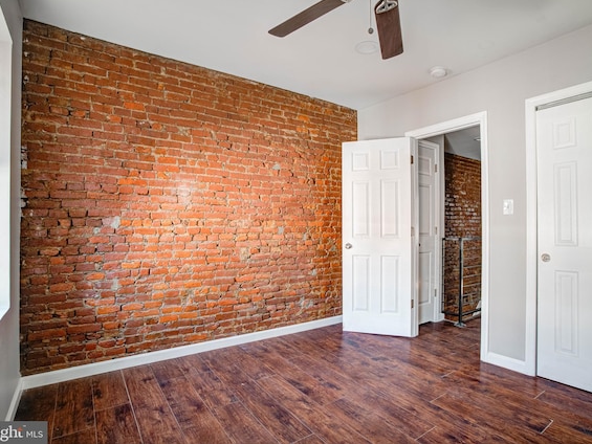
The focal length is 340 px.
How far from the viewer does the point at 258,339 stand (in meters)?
3.46

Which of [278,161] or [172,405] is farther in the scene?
[278,161]

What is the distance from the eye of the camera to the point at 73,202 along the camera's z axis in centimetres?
263

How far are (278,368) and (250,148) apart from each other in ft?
6.79

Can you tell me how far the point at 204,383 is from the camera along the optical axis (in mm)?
2545

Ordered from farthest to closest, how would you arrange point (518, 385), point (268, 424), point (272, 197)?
point (272, 197), point (518, 385), point (268, 424)

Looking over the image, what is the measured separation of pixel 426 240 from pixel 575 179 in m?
1.86

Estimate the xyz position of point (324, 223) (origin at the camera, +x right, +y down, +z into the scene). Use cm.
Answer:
(34, 2, 399)

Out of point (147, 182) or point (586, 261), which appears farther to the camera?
point (147, 182)

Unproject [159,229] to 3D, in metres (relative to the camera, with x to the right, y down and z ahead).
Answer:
(-1.16, 0.07, 2.95)

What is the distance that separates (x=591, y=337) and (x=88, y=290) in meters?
3.69

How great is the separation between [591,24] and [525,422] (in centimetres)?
269

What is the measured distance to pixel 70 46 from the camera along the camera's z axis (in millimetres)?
2645

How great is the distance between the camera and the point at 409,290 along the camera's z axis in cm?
353

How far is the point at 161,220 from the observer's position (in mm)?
2962

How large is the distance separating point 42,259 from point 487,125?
12.1 feet

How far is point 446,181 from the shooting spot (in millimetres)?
4974

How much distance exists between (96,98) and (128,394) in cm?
222

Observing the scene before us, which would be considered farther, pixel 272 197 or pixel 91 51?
pixel 272 197

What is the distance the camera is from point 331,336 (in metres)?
3.59

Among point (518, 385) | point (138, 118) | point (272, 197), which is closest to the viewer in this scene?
point (518, 385)

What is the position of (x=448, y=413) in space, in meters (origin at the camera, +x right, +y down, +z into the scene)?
(0.95, 1.18, 2.07)

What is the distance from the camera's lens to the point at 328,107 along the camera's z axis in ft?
13.3
